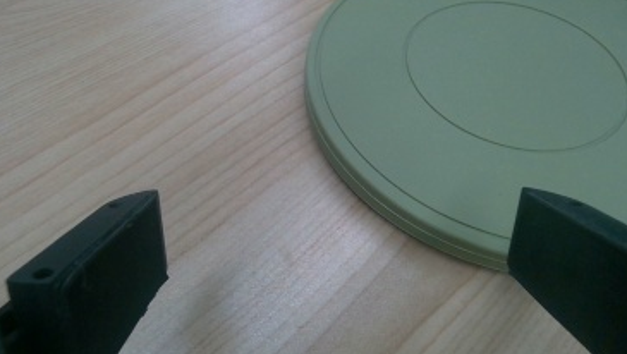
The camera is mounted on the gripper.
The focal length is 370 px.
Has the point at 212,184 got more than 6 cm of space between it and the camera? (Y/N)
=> Y
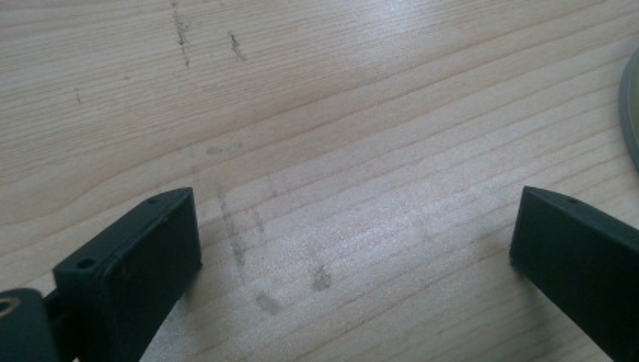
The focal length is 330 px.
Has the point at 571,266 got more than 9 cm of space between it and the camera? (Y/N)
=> N
